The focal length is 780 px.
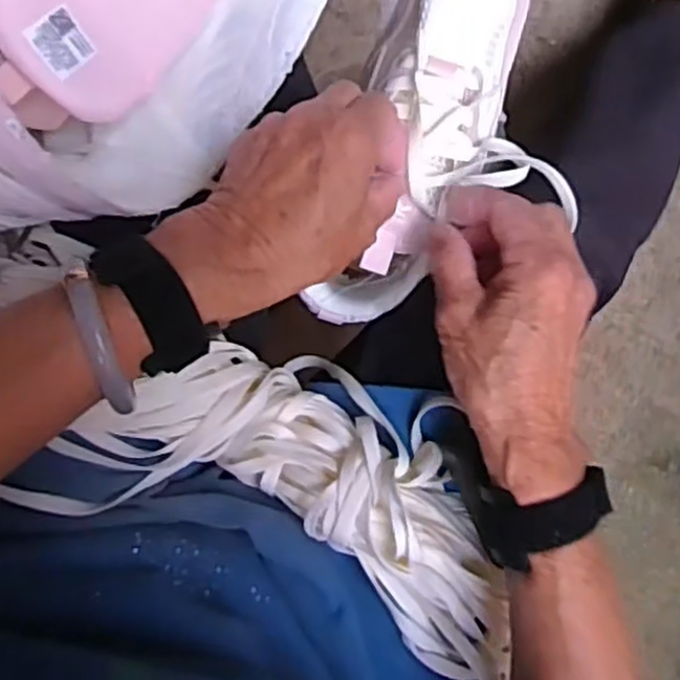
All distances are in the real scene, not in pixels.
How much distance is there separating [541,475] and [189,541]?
19.0 centimetres

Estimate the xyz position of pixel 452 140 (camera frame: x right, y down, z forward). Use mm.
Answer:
(59, -104, 406)

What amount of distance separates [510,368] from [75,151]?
0.867 feet

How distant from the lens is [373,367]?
45.4 cm

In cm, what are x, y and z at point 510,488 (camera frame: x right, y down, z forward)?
(7.4, 6.4, 33.7)

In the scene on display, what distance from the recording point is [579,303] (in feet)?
1.154

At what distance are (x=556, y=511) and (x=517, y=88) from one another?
558 millimetres

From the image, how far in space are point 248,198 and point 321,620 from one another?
22.1 cm

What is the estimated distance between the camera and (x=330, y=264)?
341 millimetres

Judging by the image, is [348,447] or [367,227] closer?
[367,227]

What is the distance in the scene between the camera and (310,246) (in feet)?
1.088

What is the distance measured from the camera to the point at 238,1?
15.33 inches

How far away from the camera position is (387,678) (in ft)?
1.341

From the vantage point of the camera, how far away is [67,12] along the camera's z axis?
36.0cm

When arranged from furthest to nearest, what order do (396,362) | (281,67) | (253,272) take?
(396,362) → (281,67) → (253,272)

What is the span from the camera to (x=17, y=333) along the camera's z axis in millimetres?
292

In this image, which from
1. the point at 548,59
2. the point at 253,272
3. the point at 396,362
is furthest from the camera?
the point at 548,59

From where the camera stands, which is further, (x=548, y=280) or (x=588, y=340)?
(x=588, y=340)

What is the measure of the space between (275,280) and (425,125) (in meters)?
0.135

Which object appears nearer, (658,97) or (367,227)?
(367,227)

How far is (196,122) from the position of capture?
0.410m

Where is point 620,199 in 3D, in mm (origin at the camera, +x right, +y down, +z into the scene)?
(187, -93, 513)

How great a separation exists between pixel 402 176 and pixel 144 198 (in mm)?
133
